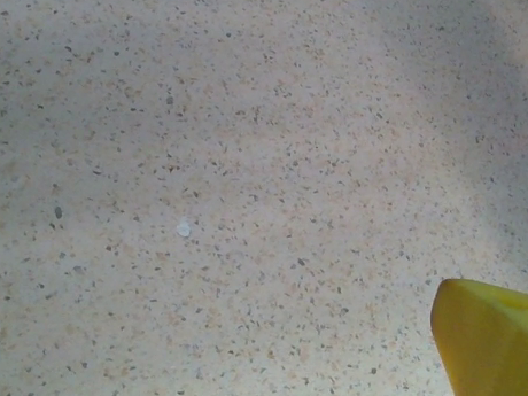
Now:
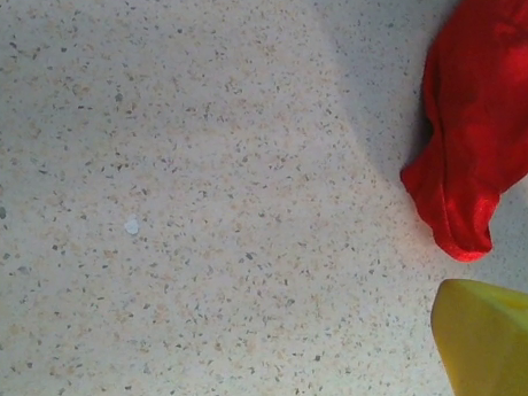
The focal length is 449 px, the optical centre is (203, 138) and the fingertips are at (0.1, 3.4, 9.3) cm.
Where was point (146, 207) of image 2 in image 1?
[198, 209]
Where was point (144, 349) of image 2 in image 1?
[196, 354]
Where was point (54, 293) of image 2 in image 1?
[108, 293]
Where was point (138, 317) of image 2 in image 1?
[190, 321]
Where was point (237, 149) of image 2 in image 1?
[287, 153]
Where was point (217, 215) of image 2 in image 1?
[268, 219]
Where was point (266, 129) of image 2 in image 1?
[317, 133]
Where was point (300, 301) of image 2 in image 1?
[354, 310]
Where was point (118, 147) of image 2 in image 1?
[170, 149]
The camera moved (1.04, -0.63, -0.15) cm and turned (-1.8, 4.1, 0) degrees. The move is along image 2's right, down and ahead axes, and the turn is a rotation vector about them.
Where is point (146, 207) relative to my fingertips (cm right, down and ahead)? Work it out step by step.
Same point in image 1: (198, 209)
Lens distortion: small
Corrected for the turn = (198, 209) rotated by (1.8, -4.1, 0) degrees = (166, 195)
Parallax in x = 166 - 146 = 20 px
Pixels from centre = 166 - 203 = -37 px
Depth = (focal length · move right - pixels from centre · move ahead) / parallax = (449 · 1.04 - (-37) · (-0.15)) / 20 = (466.96 - 5.55) / 20 = 461.41 / 20 = 23.1 cm
Right of the camera = (x - centre x) · depth / focal length = (146 - 203) · 23.1 / 449 = -2.9 cm
Down from the camera = (y - centre y) · depth / focal length = (207 - 138) · 23.1 / 449 = 3.5 cm
From the fingertips = (right, down, depth) - fingertips = (-2.9, 3.5, 23.1) - (0.1, 3.4, 9.3) = (-3.0, 0.1, 13.8) cm
Between the fingers? no
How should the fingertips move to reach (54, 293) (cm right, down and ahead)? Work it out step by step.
Same point in image 1: (108, 293)
Lens distortion: small
Corrected for the turn = (108, 293) rotated by (1.8, -4.1, 0) degrees = (75, 280)
Parallax in x = 75 - 54 = 21 px
Pixels from centre = 75 - 203 = -128 px
Depth = (focal length · move right - pixels from centre · move ahead) / parallax = (449 · 1.04 - (-128) · (-0.15)) / 21 = (466.96 - 19.2) / 21 = 447.76 / 21 = 21.3 cm
Right of the camera = (x - centre x) · depth / focal length = (54 - 203) · 21.3 / 449 = -7.1 cm
Down from the camera = (y - centre y) · depth / focal length = (293 - 138) · 21.3 / 449 = 7.4 cm
From the fingertips = (right, down, depth) - fingertips = (-7.1, 7.4, 21.3) - (0.1, 3.4, 9.3) = (-7.2, 4.0, 12.0) cm
Between the fingers? no
